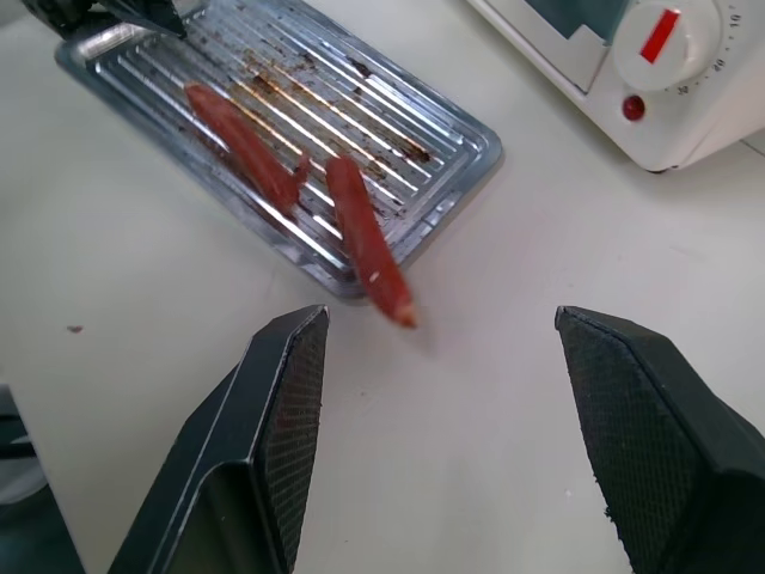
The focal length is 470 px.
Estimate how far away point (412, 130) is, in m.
0.284
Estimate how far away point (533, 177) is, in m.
0.272
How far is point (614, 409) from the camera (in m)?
0.075
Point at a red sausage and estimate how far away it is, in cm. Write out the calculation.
Location: (378, 272)
Edges: (349, 253), (383, 238)
Size in the image = sqrt((383 - 349)^2 + (253 - 238)^2) = 37 px
Real size ≈ 1.8 cm
Distance from the camera = focal length * real size / size in the image = 470 * 1.8 / 37 = 22.9 cm
